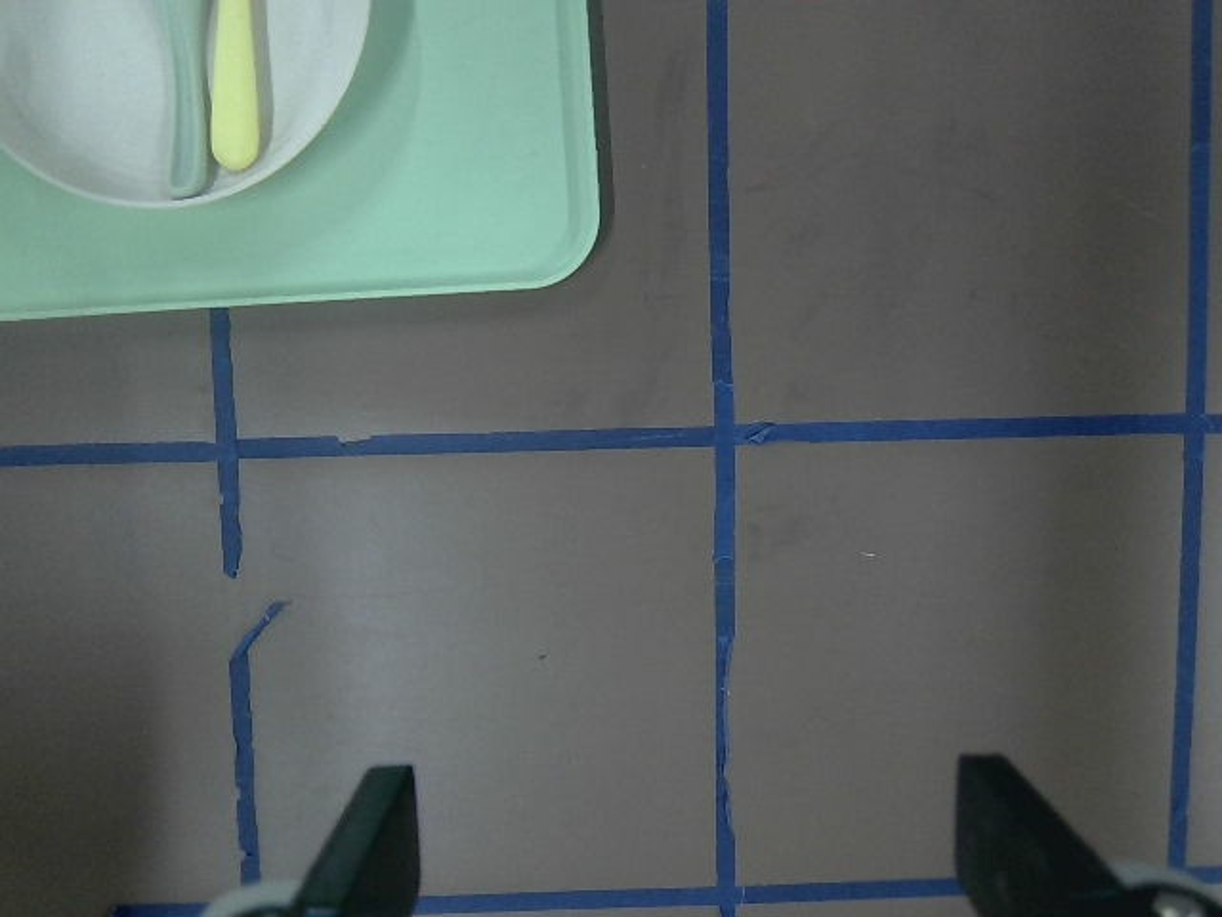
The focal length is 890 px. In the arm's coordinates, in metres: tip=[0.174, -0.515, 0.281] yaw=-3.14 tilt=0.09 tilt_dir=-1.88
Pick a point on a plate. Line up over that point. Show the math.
Plate: at (86, 77)
Going straight down, the gripper lands at: (629, 566)
Offset right in the picture ≈ -0.251 m
Offset up in the picture ≈ 0.240 m
Picture right, in the arm's axes = (cos(yaw), sin(yaw)) = (cos(-3.14), sin(-3.14)) = (-1.000, -0.002)
Picture up, in the arm's axes = (-sin(yaw), cos(yaw)) = (0.002, -1.000)
Move = offset right · picture right + offset up · picture up = -0.251 · (-1.000, -0.002) + 0.240 · (0.002, -1.000) = (0.251, -0.239) m
Target = tip + move = (0.174, -0.515) + (0.251, -0.239) = (0.425, -0.754) m
Distance to move = √(0.251² + (-0.239)²) = 0.347 m
Lined up already (within 0.02 m)? 0.347 ≥ 0.02, so no
